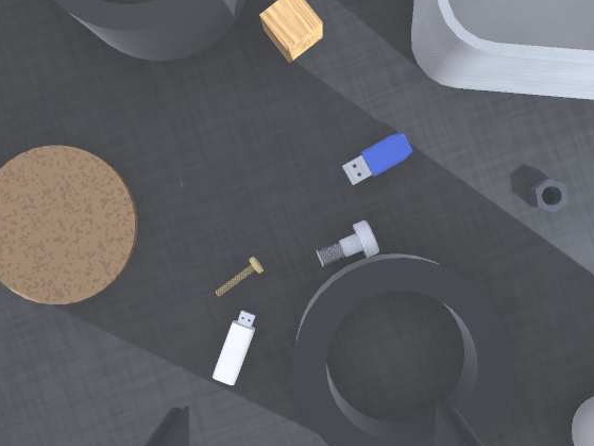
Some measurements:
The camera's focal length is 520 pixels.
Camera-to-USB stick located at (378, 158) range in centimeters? Maybe 27.5 centimeters.
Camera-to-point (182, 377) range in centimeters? Maybe 29.1 centimeters.
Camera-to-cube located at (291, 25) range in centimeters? Maybe 26.1 centimeters.
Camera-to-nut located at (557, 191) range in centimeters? Maybe 27.4 centimeters.
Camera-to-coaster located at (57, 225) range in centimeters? Maybe 28.8 centimeters.
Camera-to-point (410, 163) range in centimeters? Maybe 28.3 centimeters.
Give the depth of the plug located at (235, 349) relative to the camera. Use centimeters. Roughly 28.1 centimeters.
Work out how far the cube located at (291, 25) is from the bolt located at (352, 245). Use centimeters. Estimated: 11.7 centimeters.
